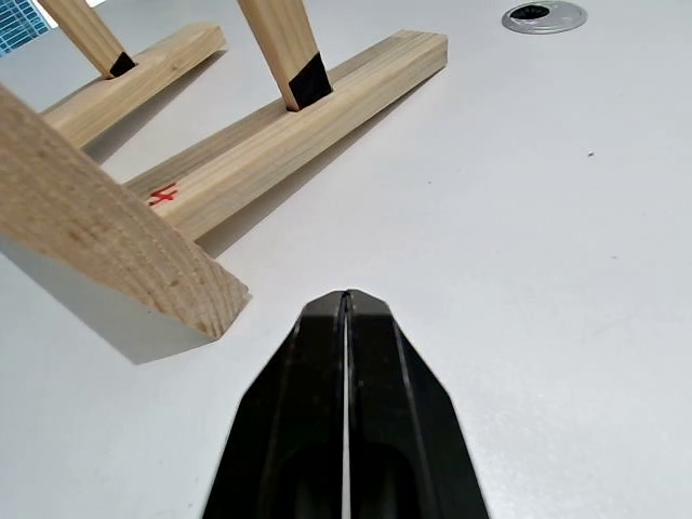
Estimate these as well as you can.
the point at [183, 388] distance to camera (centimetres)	12.4
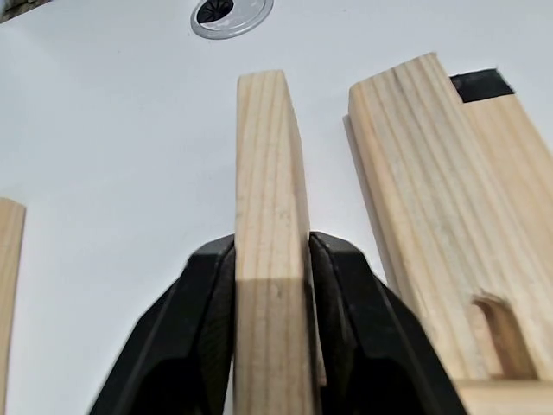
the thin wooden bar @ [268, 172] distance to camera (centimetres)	9.3
